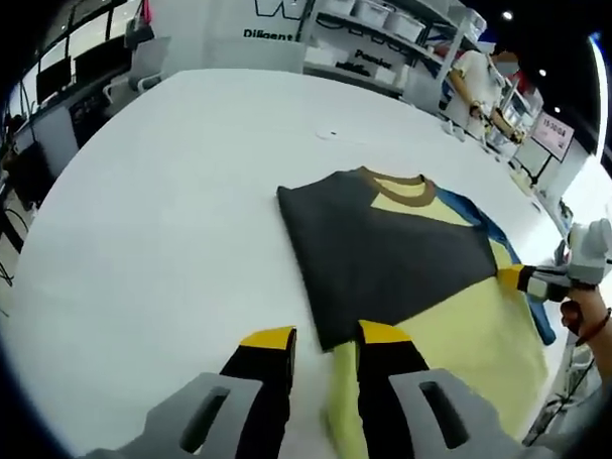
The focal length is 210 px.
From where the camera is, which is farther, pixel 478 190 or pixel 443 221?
pixel 478 190

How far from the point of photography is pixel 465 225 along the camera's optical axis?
262 millimetres

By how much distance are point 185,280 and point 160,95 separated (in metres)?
0.524

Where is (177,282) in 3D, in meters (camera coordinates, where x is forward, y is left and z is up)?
(0.135, 0.095, -0.039)

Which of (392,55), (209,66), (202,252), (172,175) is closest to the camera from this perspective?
(202,252)

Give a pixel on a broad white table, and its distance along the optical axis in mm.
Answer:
(160,210), 170 mm

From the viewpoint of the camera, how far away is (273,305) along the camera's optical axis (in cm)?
14.3

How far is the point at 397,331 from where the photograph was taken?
9.1 centimetres

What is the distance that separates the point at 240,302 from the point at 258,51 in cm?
97.2

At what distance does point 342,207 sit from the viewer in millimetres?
215

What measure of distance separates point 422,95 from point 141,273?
7.746ft

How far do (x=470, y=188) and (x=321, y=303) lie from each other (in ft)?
1.489

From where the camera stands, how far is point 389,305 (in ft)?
0.510

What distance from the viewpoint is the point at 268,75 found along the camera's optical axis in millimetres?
601

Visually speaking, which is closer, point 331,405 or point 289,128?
point 331,405

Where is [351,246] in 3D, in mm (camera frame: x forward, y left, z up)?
(185, -40, -15)

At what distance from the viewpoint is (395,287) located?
167 millimetres

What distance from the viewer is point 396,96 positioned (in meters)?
1.927
